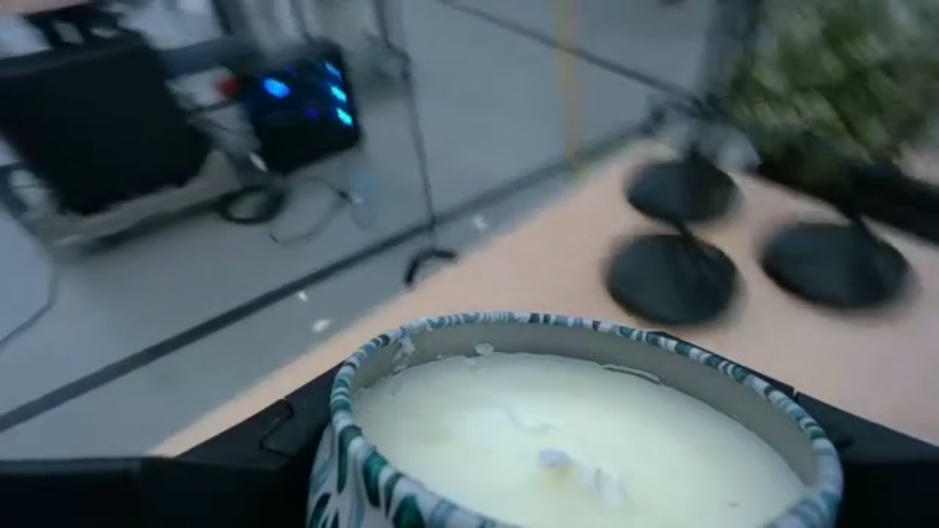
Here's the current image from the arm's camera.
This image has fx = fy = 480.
* **the patterned cup depth from viewpoint:** 6.0 centimetres
* **the patterned cup left-right relation to gripper:** left
